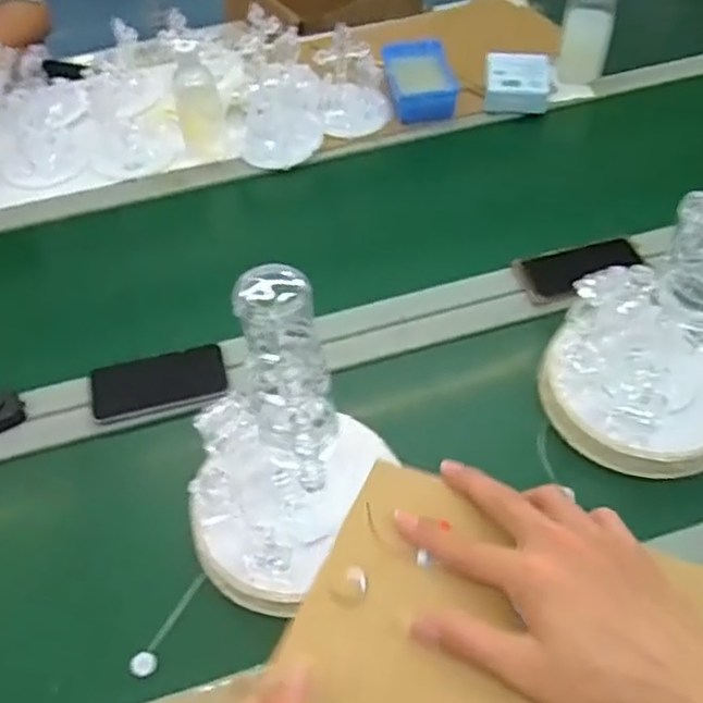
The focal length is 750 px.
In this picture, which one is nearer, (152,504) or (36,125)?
(152,504)

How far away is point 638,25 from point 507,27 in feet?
1.642

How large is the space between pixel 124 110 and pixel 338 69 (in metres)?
0.343

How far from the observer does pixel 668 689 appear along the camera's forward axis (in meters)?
0.312

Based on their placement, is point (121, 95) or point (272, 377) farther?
point (121, 95)

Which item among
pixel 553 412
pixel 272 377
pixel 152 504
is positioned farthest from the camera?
pixel 152 504

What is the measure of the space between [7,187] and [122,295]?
0.739ft

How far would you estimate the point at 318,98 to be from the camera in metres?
1.179

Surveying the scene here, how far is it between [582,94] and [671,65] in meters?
0.154

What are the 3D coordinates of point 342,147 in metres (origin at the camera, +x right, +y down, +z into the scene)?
(-0.014, -0.315, 1.160)

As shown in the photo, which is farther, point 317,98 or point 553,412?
point 317,98

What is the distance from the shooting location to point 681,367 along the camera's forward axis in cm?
80.1

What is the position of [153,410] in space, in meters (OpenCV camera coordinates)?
(-0.222, 0.067, 0.847)

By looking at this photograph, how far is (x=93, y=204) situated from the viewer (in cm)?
107.0

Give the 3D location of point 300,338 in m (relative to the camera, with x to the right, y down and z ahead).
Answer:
(-0.037, -0.009, 0.550)

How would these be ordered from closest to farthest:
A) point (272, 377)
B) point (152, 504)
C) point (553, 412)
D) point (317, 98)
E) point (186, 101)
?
1. point (272, 377)
2. point (553, 412)
3. point (152, 504)
4. point (186, 101)
5. point (317, 98)

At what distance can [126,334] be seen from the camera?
116.1 centimetres

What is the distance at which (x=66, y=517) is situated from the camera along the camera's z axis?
90.6 centimetres

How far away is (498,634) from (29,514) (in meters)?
0.708

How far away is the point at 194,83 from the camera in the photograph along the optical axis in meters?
1.026

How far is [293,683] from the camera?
0.293m

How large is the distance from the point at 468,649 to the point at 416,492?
99 mm

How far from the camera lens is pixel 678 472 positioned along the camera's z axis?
2.596 ft
